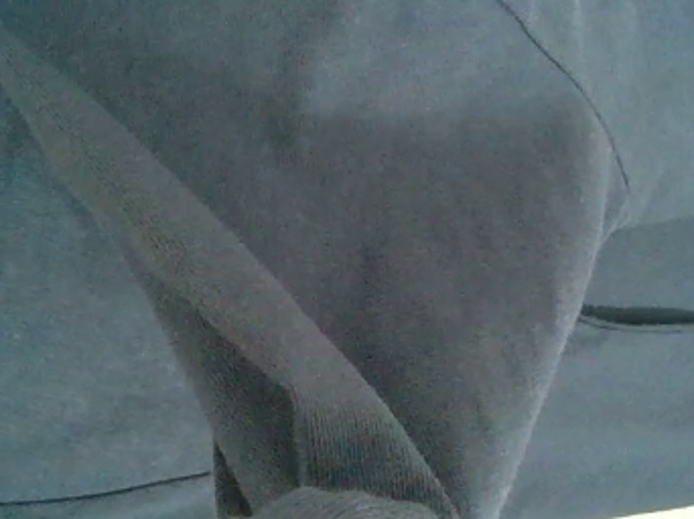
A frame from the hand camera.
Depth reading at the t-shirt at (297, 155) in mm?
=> 194
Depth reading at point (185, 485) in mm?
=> 234
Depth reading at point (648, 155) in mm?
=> 265
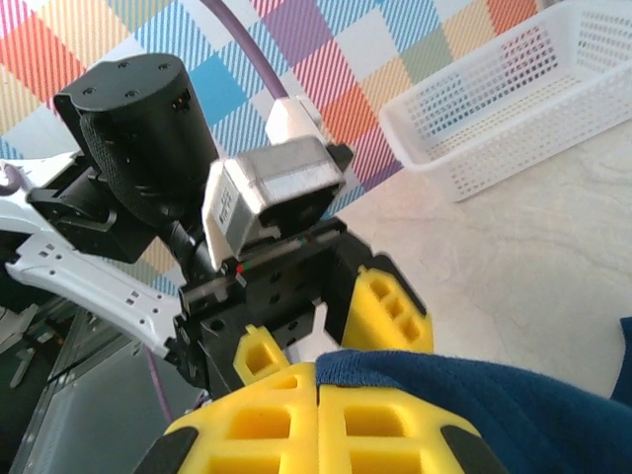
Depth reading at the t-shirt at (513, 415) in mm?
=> 99
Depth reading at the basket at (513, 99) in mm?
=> 673
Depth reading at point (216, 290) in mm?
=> 175
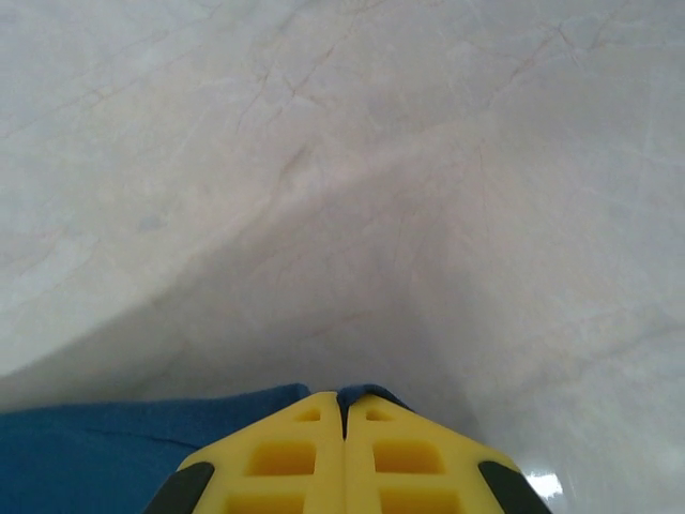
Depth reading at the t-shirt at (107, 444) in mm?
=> 190
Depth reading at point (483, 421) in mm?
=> 164
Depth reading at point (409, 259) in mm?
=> 164
